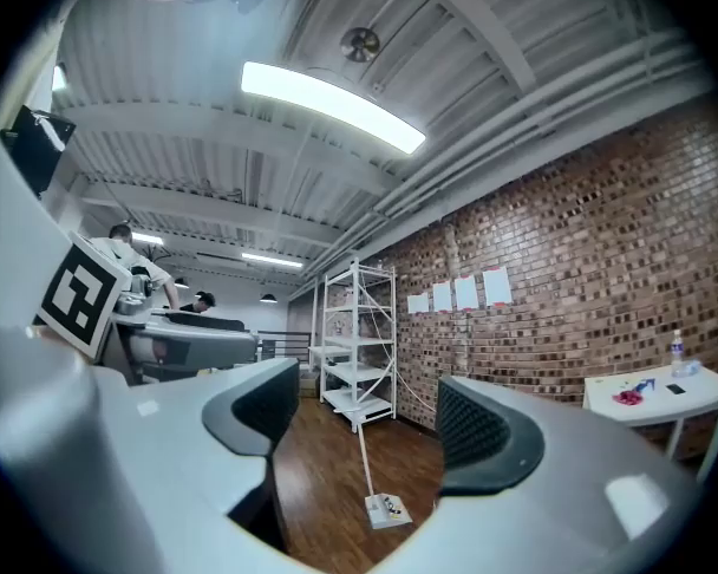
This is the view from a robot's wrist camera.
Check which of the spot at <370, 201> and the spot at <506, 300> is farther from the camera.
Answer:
The more distant is the spot at <370, 201>.
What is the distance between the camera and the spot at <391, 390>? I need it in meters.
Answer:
2.06 m or so.
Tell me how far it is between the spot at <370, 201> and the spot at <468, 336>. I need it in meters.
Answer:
roughly 2.14 m
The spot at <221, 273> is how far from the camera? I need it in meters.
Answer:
Around 4.46 m.
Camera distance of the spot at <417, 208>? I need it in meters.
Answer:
Roughly 2.10 m.
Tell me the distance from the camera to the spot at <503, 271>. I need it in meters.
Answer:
Maybe 1.20 m.
